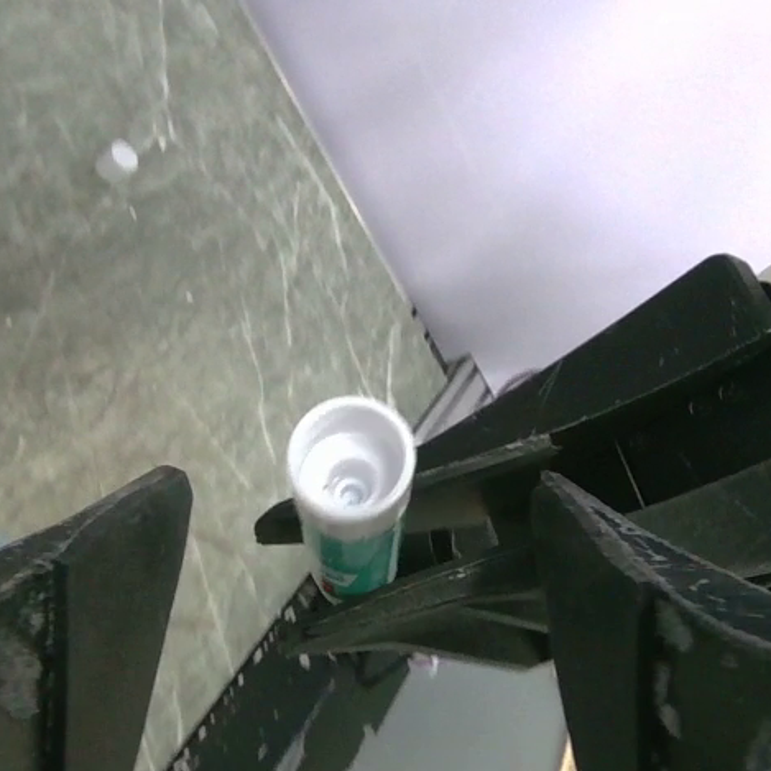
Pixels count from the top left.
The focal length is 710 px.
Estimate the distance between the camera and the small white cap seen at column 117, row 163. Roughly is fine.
0.46 m.

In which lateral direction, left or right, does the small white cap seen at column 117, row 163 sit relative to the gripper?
Left.

